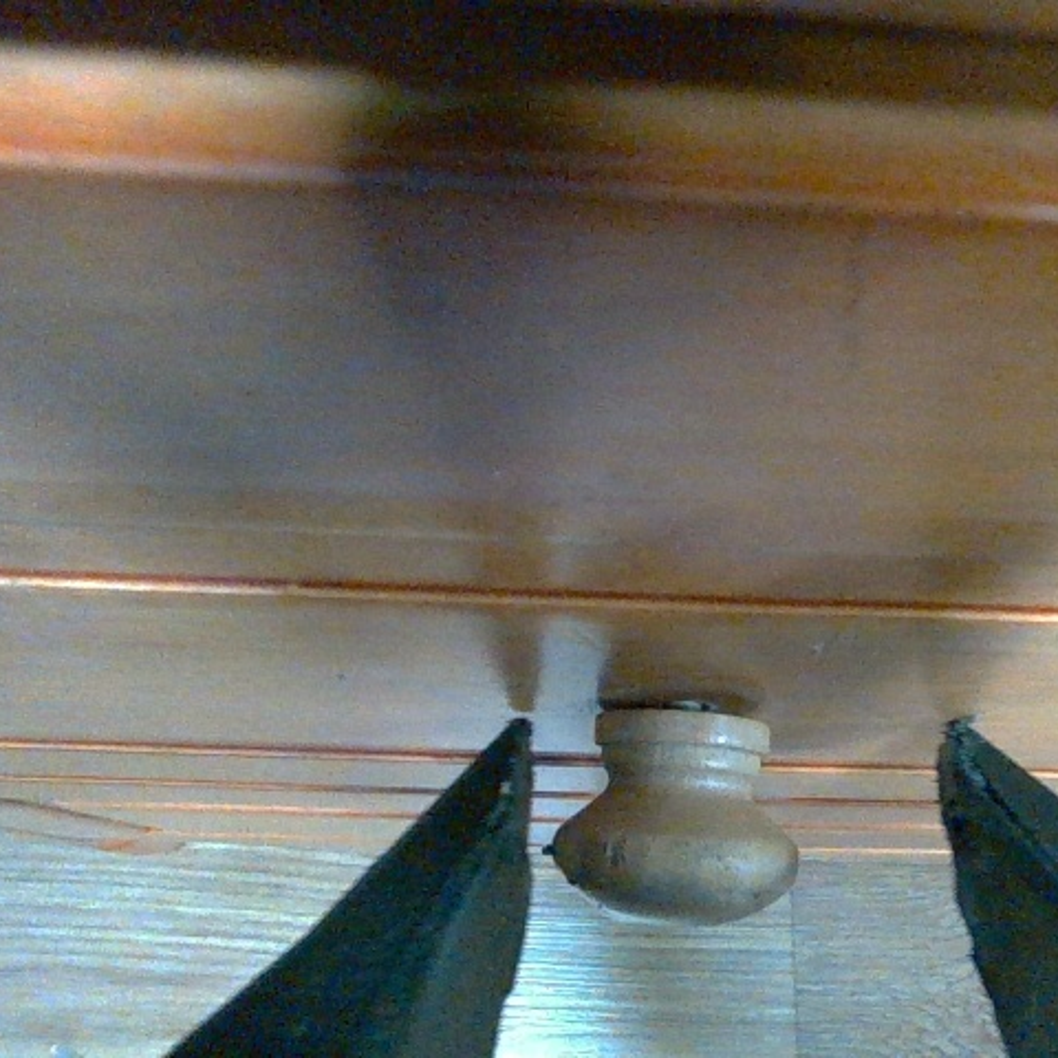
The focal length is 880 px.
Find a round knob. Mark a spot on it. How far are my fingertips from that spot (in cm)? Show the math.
Where the fingertips would meet: pixel (718, 737), depth ≈ 10.0 cm
Round knob: pixel (675, 843), depth ≈ 8.7 cm
Forward = object depth - fingertip depth = 8.7 - 10.0 = -1.3 cm
Right of the fingertips ≈ -0.5 cm
Down from the fingertips ≈ 0.8 cm
Total distance = √(forward² + right² + down²) = √((-1.3)² + (-0.5)² + 0.8²) = 1.6 cm
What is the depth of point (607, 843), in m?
0.087
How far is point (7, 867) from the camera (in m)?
0.383
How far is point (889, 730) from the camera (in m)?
0.106
